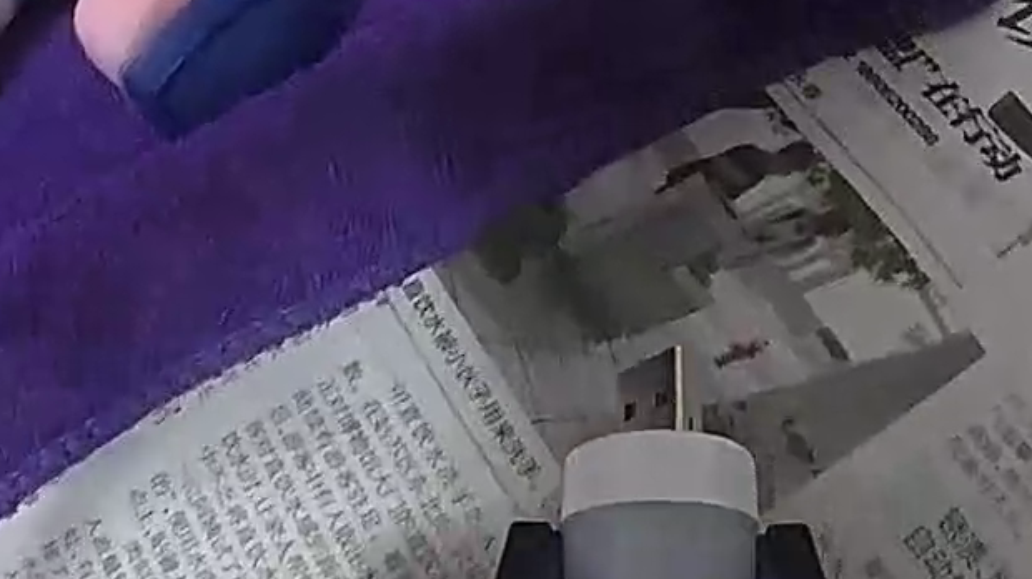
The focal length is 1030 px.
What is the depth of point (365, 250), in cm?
13.4
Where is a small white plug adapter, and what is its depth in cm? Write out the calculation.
Pixel: (656, 503)
Edges: (561, 498), (758, 498)
Size in pixels = 758 − 561 = 197 px
Actual size ≈ 2.2 cm
Depth = focal length × actual size / size in pixels = 1030 × 2.2 / 197 = 11.5 cm
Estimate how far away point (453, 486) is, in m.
0.133
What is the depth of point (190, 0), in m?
0.137
